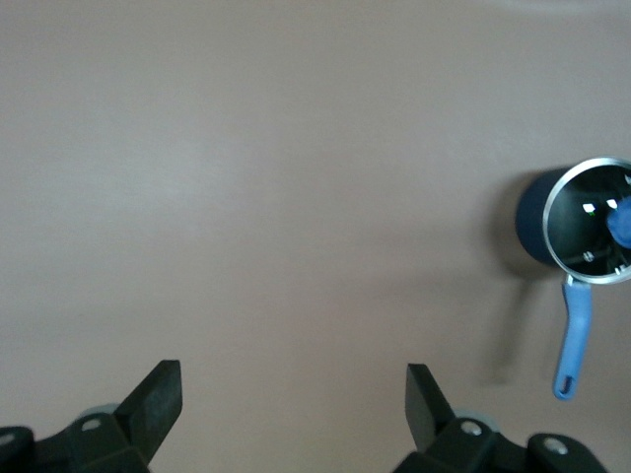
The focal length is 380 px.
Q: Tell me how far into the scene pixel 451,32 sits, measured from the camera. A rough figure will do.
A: 58 centimeters.
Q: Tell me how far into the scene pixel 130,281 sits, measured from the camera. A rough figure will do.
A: 60 centimeters.
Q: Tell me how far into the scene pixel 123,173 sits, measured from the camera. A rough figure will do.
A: 58 centimeters.
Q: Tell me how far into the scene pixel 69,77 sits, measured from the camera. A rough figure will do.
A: 57 centimeters.
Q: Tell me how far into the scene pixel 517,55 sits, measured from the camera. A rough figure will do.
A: 58 centimeters.
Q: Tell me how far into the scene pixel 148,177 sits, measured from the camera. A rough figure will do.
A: 58 centimeters.
